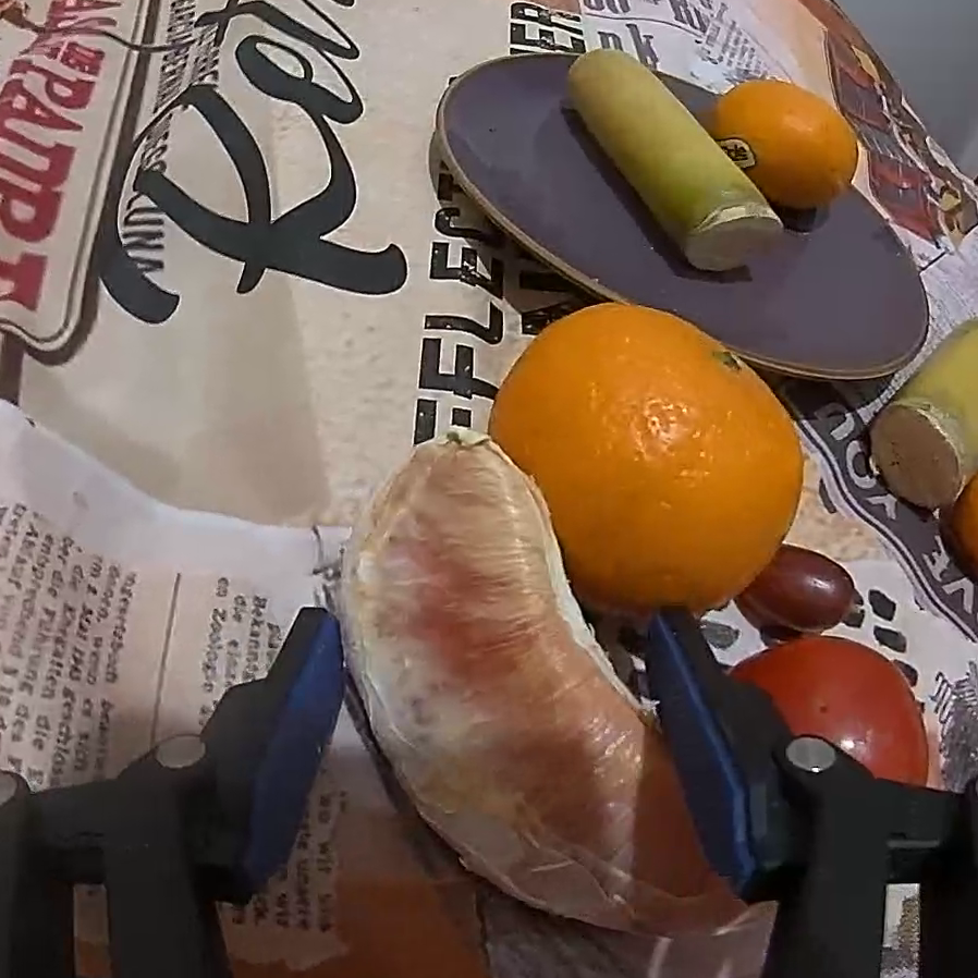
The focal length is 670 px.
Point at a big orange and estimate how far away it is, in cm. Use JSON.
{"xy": [662, 461], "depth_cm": 10.6}
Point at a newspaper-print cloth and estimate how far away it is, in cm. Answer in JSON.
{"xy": [46, 357], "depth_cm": 13.9}
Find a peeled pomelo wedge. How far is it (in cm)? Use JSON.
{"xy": [505, 721], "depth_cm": 9.3}
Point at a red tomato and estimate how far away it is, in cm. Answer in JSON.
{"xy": [832, 686], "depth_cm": 10.3}
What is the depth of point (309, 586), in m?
0.132
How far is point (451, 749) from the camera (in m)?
0.095
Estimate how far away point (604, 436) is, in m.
0.108
